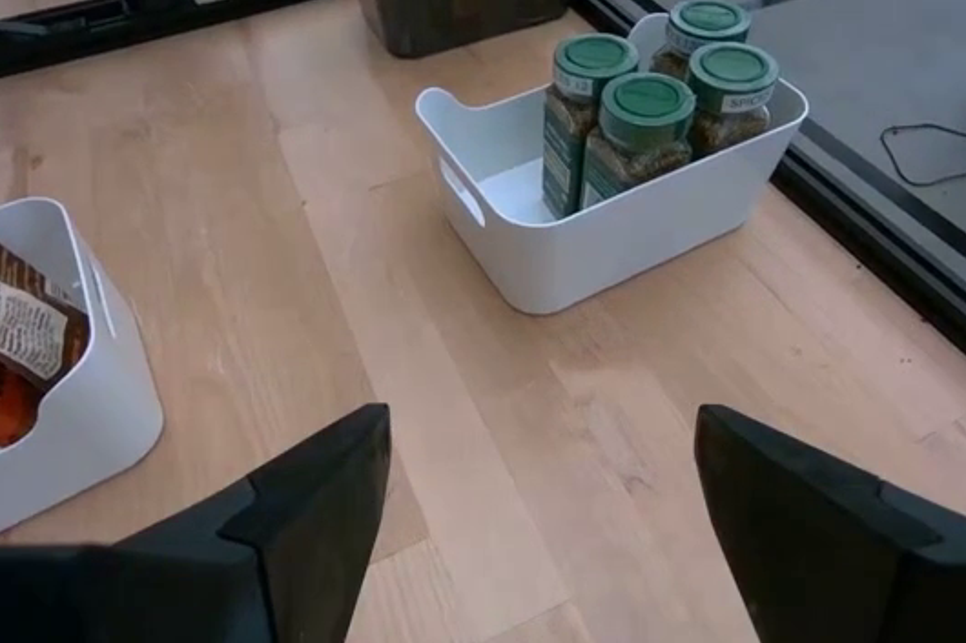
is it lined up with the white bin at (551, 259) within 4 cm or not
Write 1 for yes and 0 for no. 1
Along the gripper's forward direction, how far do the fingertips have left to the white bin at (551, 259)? 19.7 cm.
